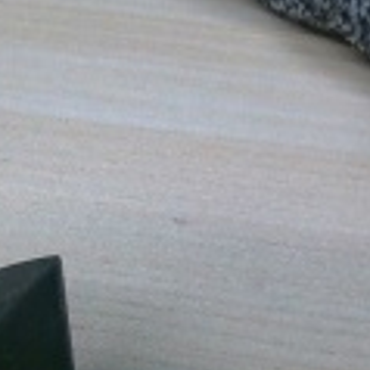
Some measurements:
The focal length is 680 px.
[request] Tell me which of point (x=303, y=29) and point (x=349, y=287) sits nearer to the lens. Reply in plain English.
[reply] That's point (x=349, y=287).
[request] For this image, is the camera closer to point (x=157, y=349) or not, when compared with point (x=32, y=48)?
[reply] Yes
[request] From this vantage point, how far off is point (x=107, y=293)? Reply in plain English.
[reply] Looks like 11.2 centimeters.
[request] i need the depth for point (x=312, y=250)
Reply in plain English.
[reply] Roughly 11.0 centimeters.
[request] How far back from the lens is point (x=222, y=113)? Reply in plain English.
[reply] About 12.8 centimeters from the camera.
